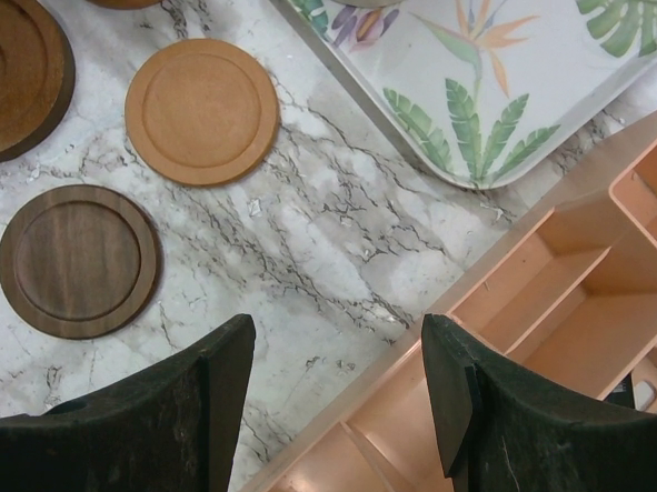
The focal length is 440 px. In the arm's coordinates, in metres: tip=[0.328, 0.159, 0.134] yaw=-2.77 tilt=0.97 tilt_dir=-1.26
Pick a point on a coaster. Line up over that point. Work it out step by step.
Coaster: pixel (201, 100)
Going straight down, the gripper lands at: (327, 316)
Offset right in the picture ≈ -0.075 m
Offset up in the picture ≈ 0.129 m
Picture right, in the arm's axes = (cos(yaw), sin(yaw)) = (cos(-2.77), sin(-2.77)) = (-0.932, -0.363)
Picture up, in the arm's axes = (-sin(yaw), cos(yaw)) = (0.363, -0.932)
Move = offset right × picture right + offset up × picture up = -0.075 × (-0.932, -0.363) + 0.129 × (0.363, -0.932) = (0.117, -0.093) m
New position = tip + move = (0.328, 0.159) + (0.117, -0.093) = (0.445, 0.066) m
Distance to move = √(0.117² + (-0.093)²) = 0.149 m
Already lined up (within 0.02 m)? 0.149 ≥ 0.02, so no
